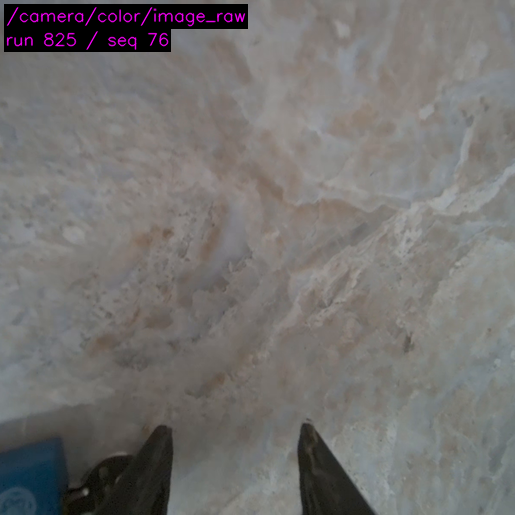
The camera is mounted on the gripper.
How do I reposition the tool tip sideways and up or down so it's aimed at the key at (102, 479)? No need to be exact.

left by 37 millimetres, down by 4 millimetres

